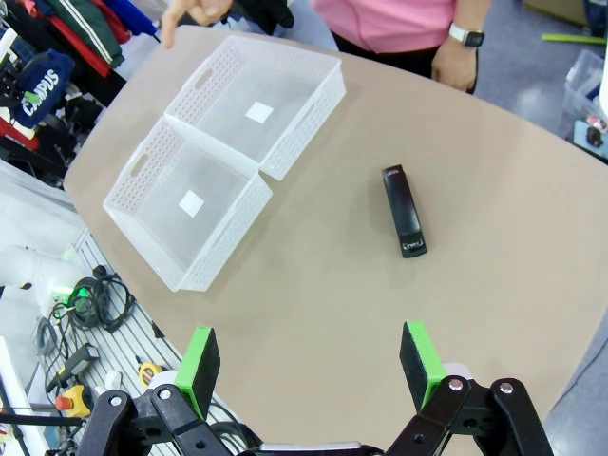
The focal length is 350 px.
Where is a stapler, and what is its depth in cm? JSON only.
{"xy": [404, 212], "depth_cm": 41.1}
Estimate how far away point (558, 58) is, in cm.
130.1
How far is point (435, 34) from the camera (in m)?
0.525
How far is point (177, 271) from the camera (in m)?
0.531
